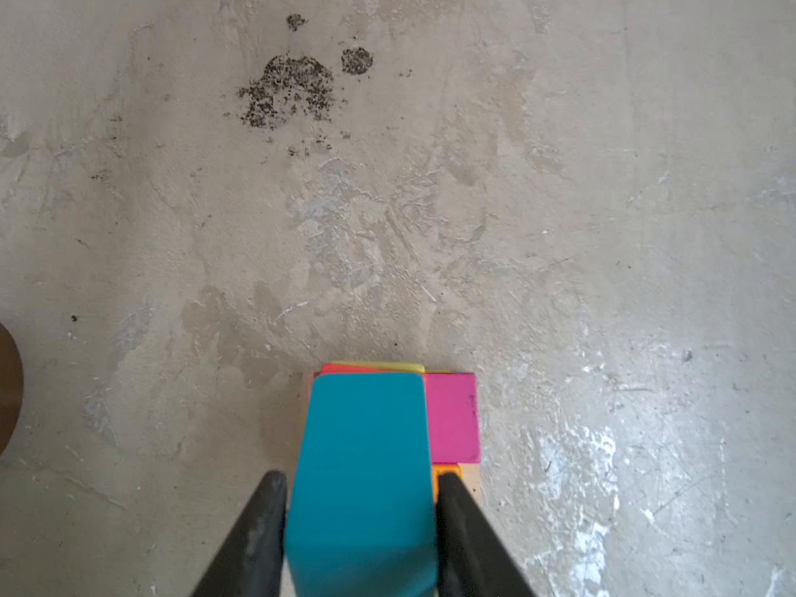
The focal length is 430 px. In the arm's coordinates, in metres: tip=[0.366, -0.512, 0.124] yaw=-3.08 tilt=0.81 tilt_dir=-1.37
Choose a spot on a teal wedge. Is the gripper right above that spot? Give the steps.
Teal wedge: pixel (362, 514)
Spot straight below the gripper: (355, 503)
Offset right in the image: about 0.004 m
Offset up in the image: about 0.002 m
Image right, in the arm's axes = (cos(yaw), sin(yaw)) = (cos(-3.08), sin(-3.08)) = (-0.998, -0.062)
Image up, in the arm's axes = (-sin(yaw), cos(yaw)) = (0.062, -0.998)
Move = offset right * image right + offset up * image up = 0.004 * (-0.998, -0.062) + 0.002 * (0.062, -0.998) = (-0.004, -0.002) m
Target = tip + move = (0.366, -0.512) + (-0.004, -0.002) = (0.362, -0.514) m
Length of the move = sqrt((-0.004)^2 + (-0.002)^2) = 0.004 m
Lined up (within 0.02 m)? 0.004 < 0.02, so yes
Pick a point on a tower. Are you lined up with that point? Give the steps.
Tower: pixel (452, 417)
Spot straight below the gripper: (355, 503)
Offset right in the image: about 0.027 m
Offset up in the image: about 0.016 m
Image right, in the arm's axes = (cos(yaw), sin(yaw)) = (cos(-3.08), sin(-3.08)) = (-0.998, -0.062)
Image up, in the arm's axes = (-sin(yaw), cos(yaw)) = (0.062, -0.998)
Move = offset right * image right + offset up * image up = 0.027 * (-0.998, -0.062) + 0.016 * (0.062, -0.998) = (-0.026, -0.018) m
Target = tip + move = (0.366, -0.512) + (-0.026, -0.018) = (0.340, -0.530) m
Length of the move = sqrt((-0.026)^2 + (-0.018)^2) = 0.032 m
Lined up (within 0.02 m)? 0.032 >= 0.02, so no
